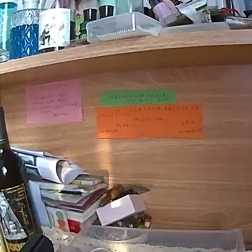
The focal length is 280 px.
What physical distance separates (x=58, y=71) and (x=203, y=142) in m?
0.271

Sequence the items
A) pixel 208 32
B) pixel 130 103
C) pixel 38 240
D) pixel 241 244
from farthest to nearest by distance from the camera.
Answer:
1. pixel 130 103
2. pixel 241 244
3. pixel 208 32
4. pixel 38 240

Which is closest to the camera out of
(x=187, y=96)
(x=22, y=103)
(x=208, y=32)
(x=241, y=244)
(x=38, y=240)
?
(x=38, y=240)

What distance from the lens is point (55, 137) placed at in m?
0.580

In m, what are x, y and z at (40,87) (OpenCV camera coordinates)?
(-0.186, -0.085, 0.574)

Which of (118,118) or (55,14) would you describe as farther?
(118,118)

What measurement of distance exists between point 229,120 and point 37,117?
39.8 cm

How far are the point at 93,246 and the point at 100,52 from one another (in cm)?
32.3

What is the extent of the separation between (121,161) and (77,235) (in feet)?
0.583

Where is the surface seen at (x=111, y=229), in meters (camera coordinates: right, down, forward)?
(-0.026, 0.168, 0.428)

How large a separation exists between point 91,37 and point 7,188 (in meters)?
0.272

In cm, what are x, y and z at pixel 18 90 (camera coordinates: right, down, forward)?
(-24.7, -8.4, 59.6)

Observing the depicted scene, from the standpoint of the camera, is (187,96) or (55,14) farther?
(187,96)

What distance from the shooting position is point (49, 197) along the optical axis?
1.486 feet

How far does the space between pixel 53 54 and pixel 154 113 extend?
239mm

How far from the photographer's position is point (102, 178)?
21.34 inches

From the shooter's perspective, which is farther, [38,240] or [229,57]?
[229,57]

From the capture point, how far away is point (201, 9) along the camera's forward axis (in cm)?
23.5

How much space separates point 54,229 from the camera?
460mm

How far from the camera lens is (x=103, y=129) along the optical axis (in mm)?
536

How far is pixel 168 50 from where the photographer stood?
0.901 ft

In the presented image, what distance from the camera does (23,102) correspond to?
0.596 metres

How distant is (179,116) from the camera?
18.80 inches
